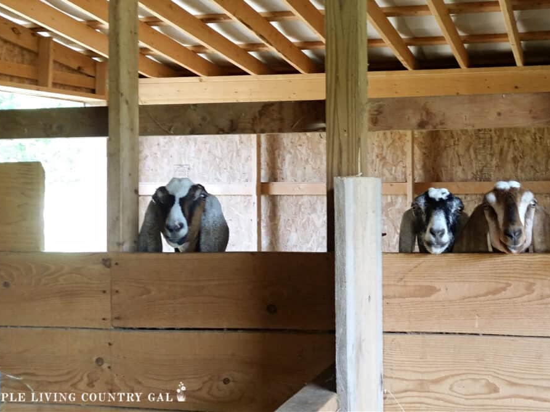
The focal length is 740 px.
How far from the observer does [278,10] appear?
25.2 ft

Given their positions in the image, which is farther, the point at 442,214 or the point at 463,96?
the point at 442,214

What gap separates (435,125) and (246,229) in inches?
334

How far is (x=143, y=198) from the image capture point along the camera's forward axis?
453 inches

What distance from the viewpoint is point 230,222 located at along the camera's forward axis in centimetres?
1123

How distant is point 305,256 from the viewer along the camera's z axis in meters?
2.44

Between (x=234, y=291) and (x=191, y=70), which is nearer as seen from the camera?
(x=234, y=291)

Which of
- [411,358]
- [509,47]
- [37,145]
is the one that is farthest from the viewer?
[37,145]

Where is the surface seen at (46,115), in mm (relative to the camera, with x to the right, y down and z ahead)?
(-880, -347, 2874)

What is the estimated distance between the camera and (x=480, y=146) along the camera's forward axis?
413 inches

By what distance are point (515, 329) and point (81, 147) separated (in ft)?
43.0

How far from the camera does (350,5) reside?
2290 millimetres

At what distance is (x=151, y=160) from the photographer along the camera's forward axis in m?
11.6

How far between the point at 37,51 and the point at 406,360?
27.0 feet

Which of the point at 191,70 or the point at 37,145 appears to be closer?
the point at 191,70

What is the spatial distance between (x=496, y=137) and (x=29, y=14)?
6406mm

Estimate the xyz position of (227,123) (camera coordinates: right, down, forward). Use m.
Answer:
(-0.18, -0.31, 2.77)

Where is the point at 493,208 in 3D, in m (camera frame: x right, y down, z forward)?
(0.90, 0.01, 3.05)

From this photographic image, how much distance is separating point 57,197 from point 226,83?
19.5ft

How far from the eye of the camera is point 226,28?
851cm

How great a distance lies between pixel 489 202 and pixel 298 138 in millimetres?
8041

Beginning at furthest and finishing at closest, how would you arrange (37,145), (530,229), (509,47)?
1. (37,145)
2. (509,47)
3. (530,229)

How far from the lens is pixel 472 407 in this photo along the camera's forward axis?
229cm
